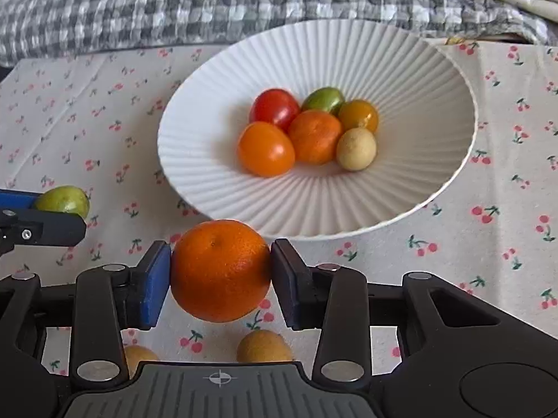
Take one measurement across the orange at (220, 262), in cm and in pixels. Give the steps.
Real size ~ 3.4 cm
Edge pixels: (220, 220), (220, 322)
Apparent size = 322 - 220 = 102 px
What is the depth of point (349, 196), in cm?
23.4
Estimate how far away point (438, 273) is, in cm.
20.2
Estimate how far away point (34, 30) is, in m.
0.546
